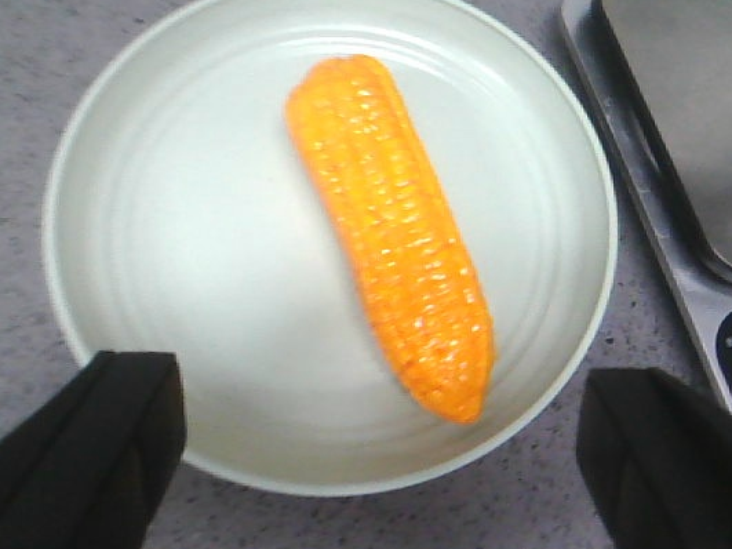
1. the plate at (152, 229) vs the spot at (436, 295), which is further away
The plate at (152, 229) is further.
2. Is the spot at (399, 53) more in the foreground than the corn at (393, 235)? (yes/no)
No.
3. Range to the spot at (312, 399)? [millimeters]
234 mm from the camera.
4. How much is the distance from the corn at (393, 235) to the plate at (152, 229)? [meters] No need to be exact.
Around 0.09 m, point to point.
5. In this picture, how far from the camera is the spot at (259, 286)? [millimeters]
The spot at (259, 286) sits about 248 mm away.
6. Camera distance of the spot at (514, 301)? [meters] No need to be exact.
The spot at (514, 301) sits about 0.25 m away.
